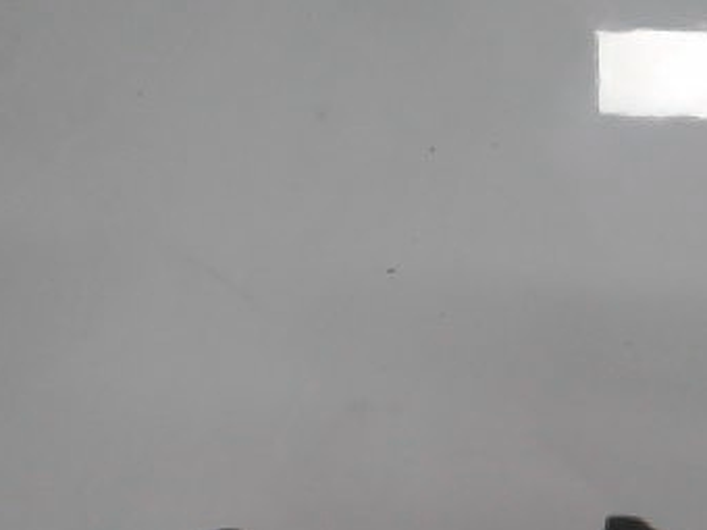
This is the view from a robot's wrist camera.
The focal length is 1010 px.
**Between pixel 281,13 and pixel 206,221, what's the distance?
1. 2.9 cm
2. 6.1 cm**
2.

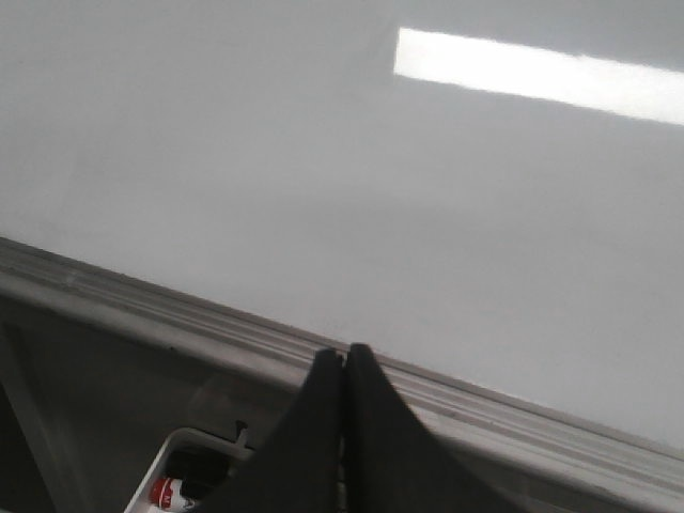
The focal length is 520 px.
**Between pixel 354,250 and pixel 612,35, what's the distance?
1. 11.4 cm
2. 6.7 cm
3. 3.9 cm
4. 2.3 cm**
1.

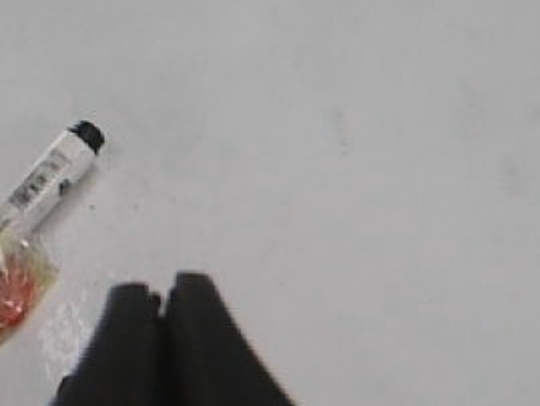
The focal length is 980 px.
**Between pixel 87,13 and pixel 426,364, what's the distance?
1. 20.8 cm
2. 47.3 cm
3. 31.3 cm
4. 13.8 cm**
1.

